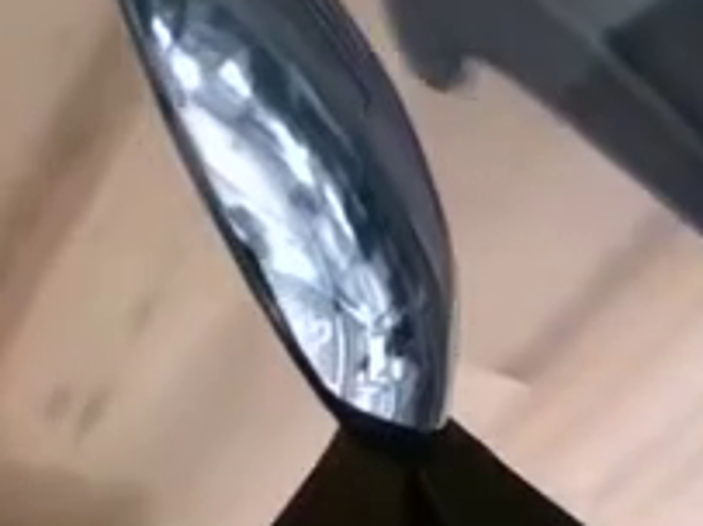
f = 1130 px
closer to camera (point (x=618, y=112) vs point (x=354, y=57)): point (x=354, y=57)
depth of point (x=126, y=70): 19.0 centimetres
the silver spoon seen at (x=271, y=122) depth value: 8.6 centimetres
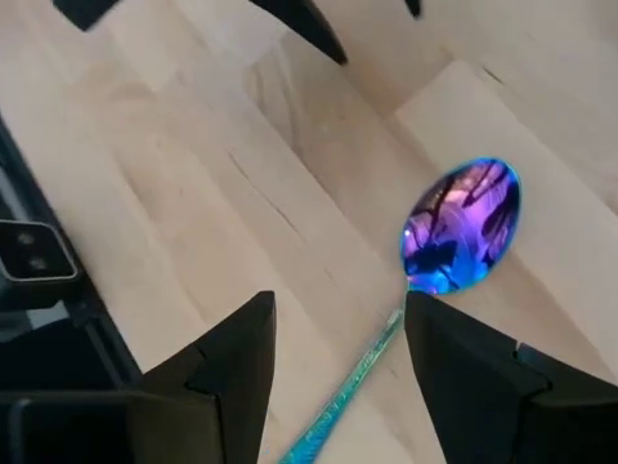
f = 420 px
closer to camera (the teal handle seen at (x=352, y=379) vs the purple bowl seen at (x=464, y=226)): the purple bowl
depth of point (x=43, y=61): 29.4 centimetres
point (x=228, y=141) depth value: 24.0 centimetres
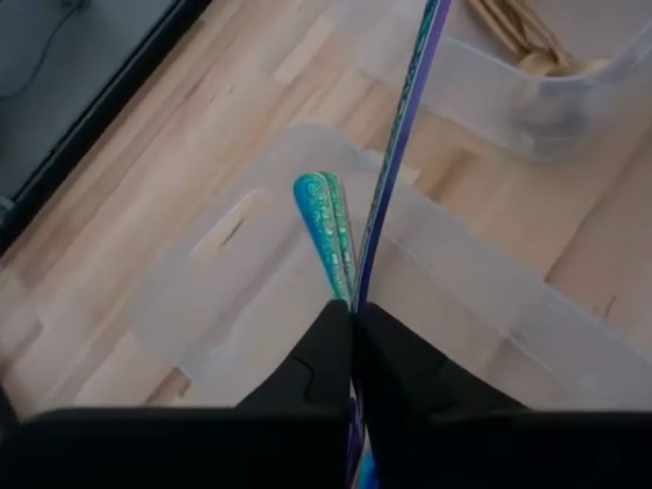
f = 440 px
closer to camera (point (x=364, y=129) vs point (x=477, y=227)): point (x=477, y=227)
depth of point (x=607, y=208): 22.8 centimetres
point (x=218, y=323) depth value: 27.5 centimetres
